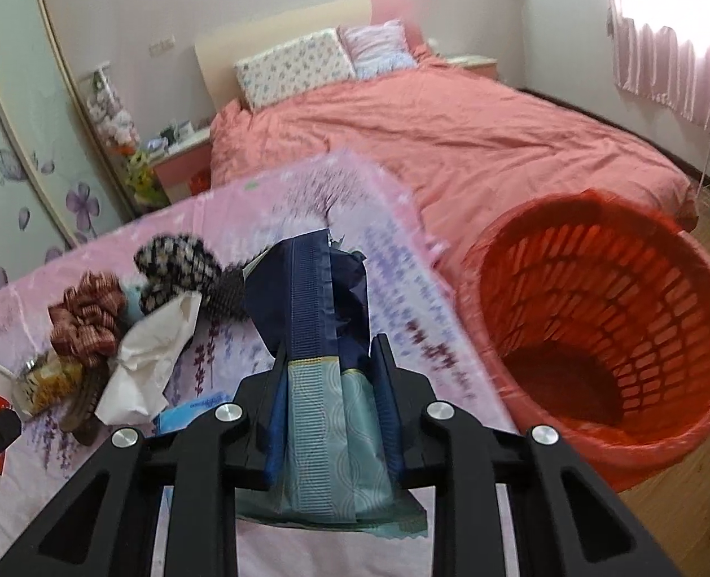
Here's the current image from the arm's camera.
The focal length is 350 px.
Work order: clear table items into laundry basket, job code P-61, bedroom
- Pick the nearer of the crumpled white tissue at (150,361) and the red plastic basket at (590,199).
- The crumpled white tissue
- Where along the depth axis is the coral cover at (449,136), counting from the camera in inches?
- 38.5 inches
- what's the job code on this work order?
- P-61
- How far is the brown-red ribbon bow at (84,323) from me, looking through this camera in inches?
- 7.7 inches
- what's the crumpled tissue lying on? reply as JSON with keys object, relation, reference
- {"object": "crumpled tissue", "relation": "on", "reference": "flowered tablecloth"}
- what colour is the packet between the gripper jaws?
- navy blue and teal
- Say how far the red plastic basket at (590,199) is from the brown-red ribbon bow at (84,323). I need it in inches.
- 17.4 inches
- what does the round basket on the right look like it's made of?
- plastic
